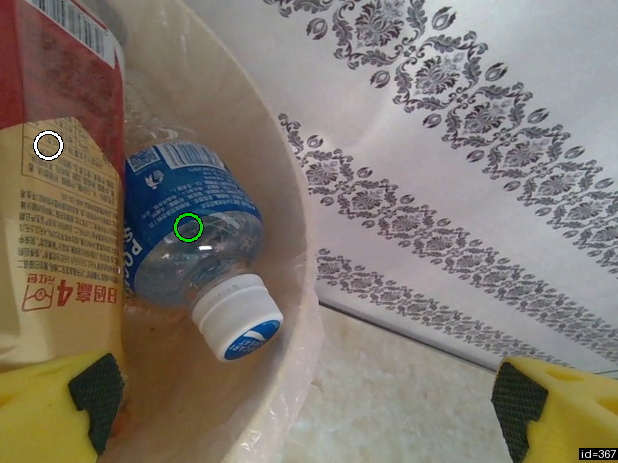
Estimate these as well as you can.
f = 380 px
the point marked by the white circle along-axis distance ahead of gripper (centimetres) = 4
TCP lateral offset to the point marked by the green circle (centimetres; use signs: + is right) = -4
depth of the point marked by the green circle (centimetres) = 14
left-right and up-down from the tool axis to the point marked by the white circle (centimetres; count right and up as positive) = -8, 5
